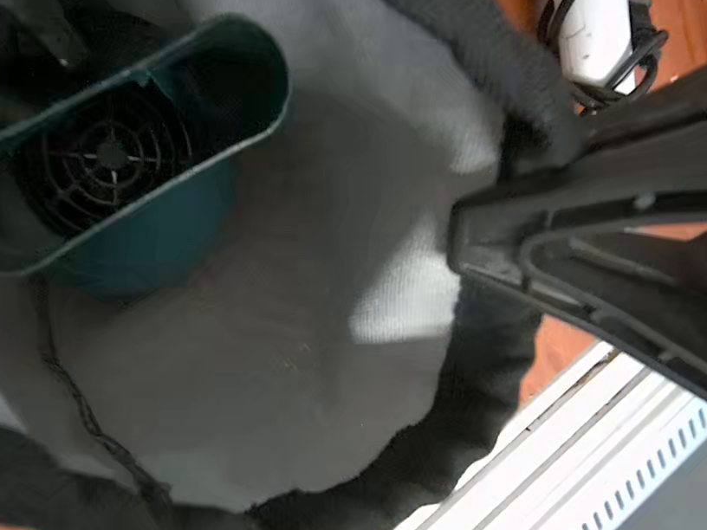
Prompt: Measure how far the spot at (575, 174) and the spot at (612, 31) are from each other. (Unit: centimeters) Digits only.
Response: 24.0

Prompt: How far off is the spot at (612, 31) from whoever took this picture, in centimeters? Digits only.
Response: 30.1

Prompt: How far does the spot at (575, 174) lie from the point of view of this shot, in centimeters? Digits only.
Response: 9.6

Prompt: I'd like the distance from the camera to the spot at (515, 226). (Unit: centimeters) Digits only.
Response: 10.2

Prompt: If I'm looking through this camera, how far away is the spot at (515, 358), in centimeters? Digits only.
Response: 12.3

